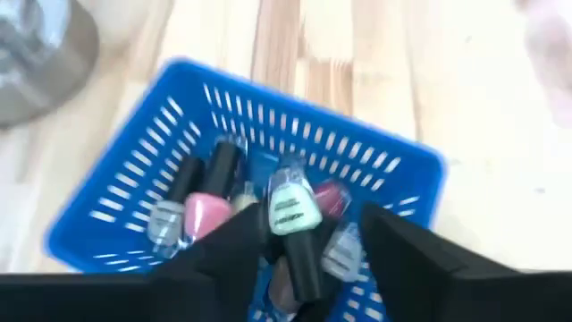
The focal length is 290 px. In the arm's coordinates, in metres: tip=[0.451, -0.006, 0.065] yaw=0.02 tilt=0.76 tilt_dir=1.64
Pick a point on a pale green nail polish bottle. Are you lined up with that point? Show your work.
Pale green nail polish bottle: at (295, 208)
Going straight down, the gripper lands at: (313, 228)
Offset right in the picture: about -0.008 m
Offset up in the picture: about 0.009 m
Picture right, in the arm's axes = (cos(yaw), sin(yaw)) = (cos(0.02), sin(0.02)) = (1.000, 0.020)
Picture up, in the arm's axes = (-sin(yaw), cos(yaw)) = (-0.020, 1.000)
Move = offset right * picture right + offset up * picture up = -0.008 * (1.000, 0.020) + 0.009 * (-0.020, 1.000) = (-0.008, 0.009) m
New position = tip + move = (0.451, -0.006) + (-0.008, 0.009) = (0.443, 0.003) m
Distance to move = sqrt((-0.008)^2 + 0.009^2) = 0.012 m
Lined up (within 0.02 m)? 0.012 < 0.02, so yes
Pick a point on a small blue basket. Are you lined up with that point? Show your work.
Small blue basket: at (125, 187)
Going straight down, the gripper lands at: (313, 228)
Offset right in the picture: about -0.098 m
Offset up in the picture: about 0.023 m
Picture right, in the arm's axes = (cos(yaw), sin(yaw)) = (cos(0.02), sin(0.02)) = (1.000, 0.020)
Picture up, in the arm's axes = (-sin(yaw), cos(yaw)) = (-0.020, 1.000)
Move = offset right * picture right + offset up * picture up = -0.098 * (1.000, 0.020) + 0.023 * (-0.020, 1.000) = (-0.098, 0.021) m
New position = tip + move = (0.451, -0.006) + (-0.098, 0.021) = (0.353, 0.015) m
Distance to move = sqrt((-0.098)^2 + 0.021^2) = 0.100 m
Lined up (within 0.02 m)? 0.100 >= 0.02, so no
